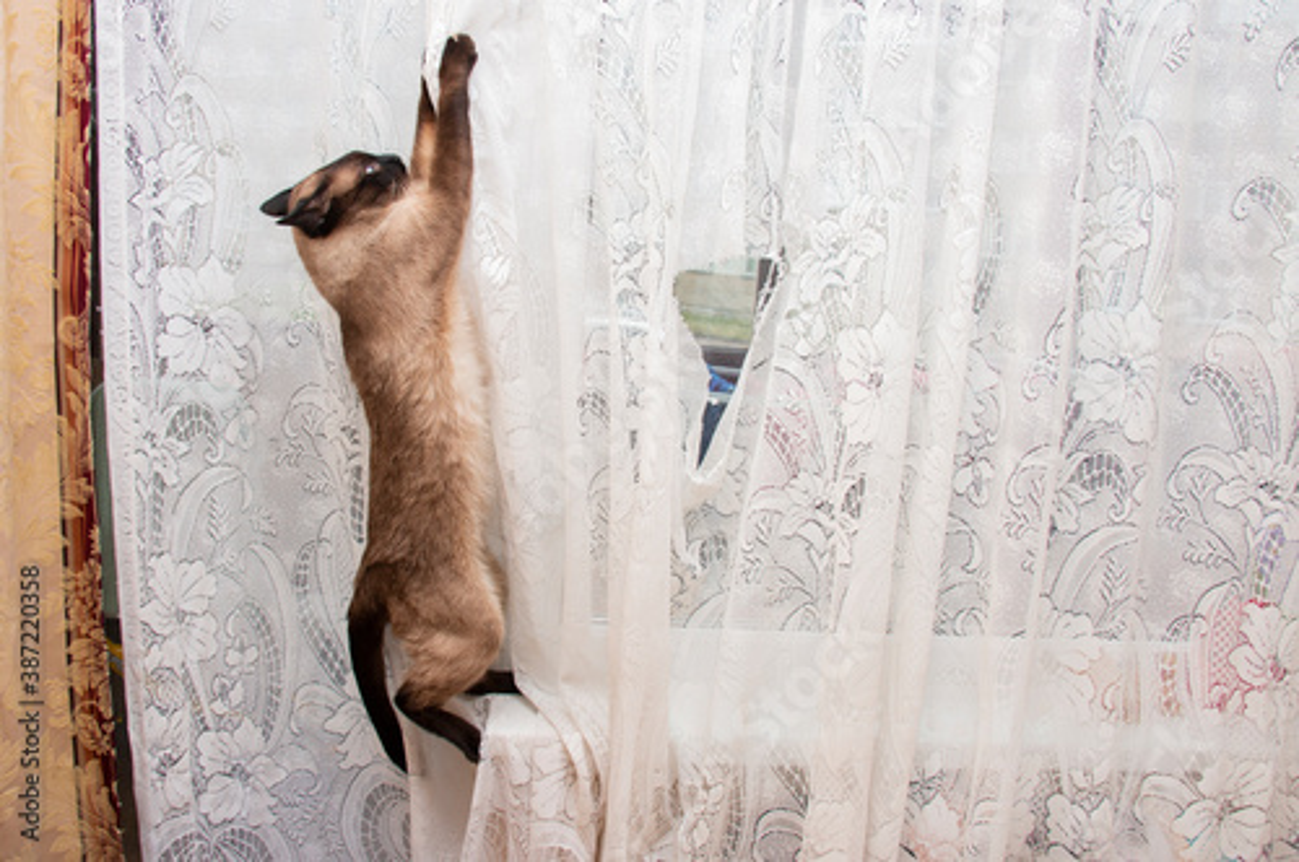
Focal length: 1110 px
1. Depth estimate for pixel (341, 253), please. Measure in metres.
1.044 m
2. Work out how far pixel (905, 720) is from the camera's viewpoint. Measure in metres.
1.018 m
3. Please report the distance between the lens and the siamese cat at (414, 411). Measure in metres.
1.040 m
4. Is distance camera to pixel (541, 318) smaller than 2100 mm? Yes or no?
yes
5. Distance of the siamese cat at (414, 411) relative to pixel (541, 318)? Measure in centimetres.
15.0 cm
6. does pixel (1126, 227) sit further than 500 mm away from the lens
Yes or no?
yes
